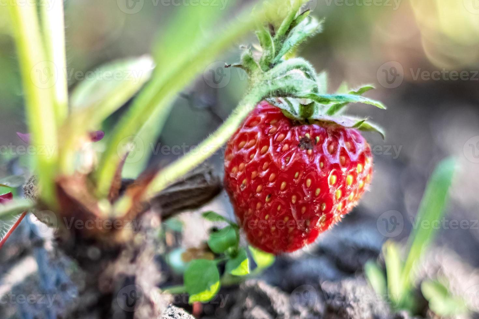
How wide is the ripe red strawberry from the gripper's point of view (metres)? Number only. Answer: 0.027
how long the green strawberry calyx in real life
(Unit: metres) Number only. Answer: 0.026
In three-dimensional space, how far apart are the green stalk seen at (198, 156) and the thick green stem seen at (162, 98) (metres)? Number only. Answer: 0.011
